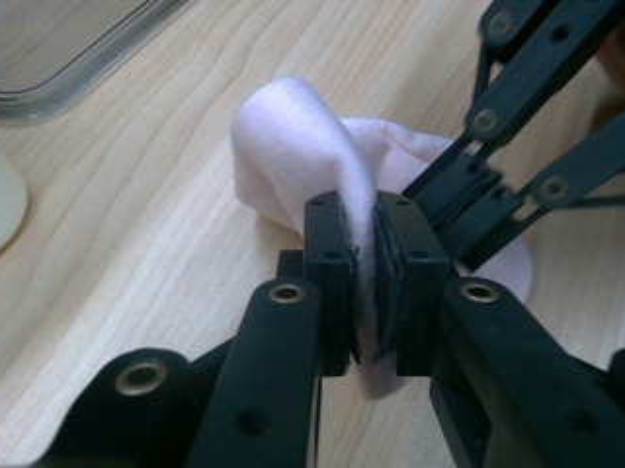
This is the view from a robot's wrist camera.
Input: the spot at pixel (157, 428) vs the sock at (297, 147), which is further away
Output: The sock at (297, 147)
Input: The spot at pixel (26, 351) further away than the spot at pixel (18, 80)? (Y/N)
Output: N
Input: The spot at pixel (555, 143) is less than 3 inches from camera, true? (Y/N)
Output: N
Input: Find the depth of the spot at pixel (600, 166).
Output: 3.6 inches
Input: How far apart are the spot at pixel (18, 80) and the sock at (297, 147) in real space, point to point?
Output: 7.3 inches
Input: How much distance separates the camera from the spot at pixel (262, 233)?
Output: 6.2 inches
